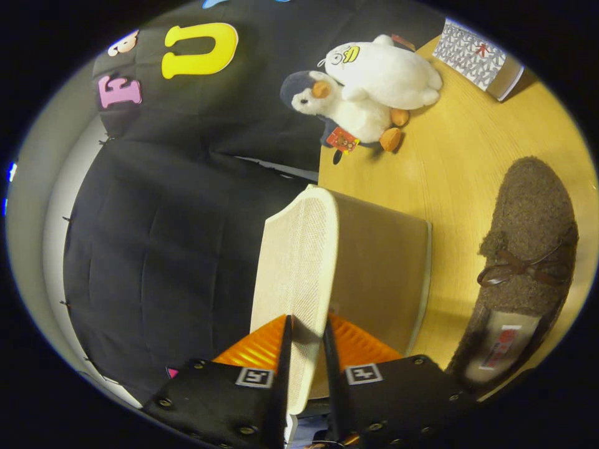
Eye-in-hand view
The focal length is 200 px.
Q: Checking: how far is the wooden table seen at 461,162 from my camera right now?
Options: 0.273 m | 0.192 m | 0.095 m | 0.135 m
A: 0.192 m
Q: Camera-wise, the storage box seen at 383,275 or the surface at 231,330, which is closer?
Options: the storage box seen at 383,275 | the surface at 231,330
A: the storage box seen at 383,275
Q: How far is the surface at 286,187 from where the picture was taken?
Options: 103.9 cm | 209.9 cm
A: 103.9 cm
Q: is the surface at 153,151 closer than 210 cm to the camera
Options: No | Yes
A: Yes
